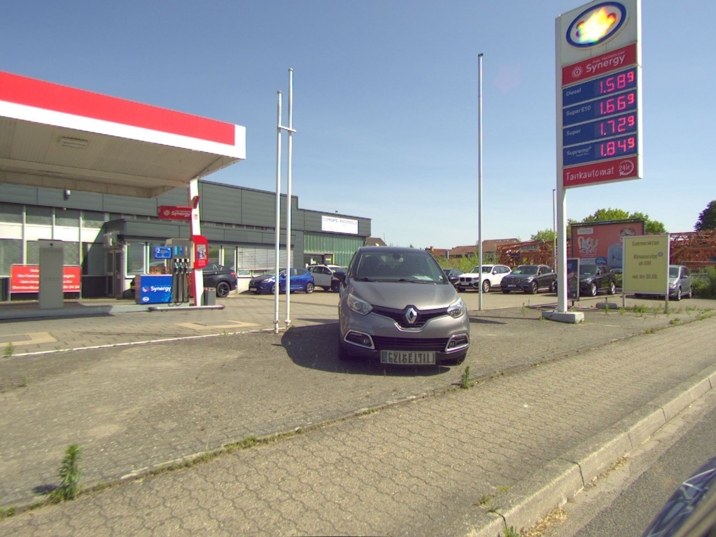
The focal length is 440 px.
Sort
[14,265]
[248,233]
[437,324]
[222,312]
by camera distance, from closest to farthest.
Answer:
1. [437,324]
2. [222,312]
3. [14,265]
4. [248,233]

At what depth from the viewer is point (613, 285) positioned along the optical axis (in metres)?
24.1

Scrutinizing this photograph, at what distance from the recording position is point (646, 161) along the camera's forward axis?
981 centimetres

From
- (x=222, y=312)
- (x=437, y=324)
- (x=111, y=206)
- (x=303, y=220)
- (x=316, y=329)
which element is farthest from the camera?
(x=303, y=220)

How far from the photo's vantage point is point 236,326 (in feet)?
31.5

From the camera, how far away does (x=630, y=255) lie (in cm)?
1437

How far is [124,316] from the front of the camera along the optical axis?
11454 millimetres

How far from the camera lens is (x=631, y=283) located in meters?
14.4

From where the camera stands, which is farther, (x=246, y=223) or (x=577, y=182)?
(x=246, y=223)

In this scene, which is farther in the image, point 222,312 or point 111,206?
point 111,206

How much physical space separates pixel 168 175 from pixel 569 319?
11.9m

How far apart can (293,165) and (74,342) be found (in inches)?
184

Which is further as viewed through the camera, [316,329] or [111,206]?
[111,206]

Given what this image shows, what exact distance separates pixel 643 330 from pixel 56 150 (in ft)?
46.5

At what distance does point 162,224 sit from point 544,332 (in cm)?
1761

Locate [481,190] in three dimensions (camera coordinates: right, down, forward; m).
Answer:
(3.40, -2.08, 12.43)

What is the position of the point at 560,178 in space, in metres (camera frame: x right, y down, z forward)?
(4.88, -2.09, 10.97)

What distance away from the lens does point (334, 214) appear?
32.5m

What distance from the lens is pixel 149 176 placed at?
44.0 feet

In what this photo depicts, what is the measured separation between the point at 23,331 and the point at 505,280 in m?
22.4

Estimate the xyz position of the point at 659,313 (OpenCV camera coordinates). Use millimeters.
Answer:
(8322, 1178, 12663)

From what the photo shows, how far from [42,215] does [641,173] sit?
70.9ft

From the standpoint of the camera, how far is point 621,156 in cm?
997
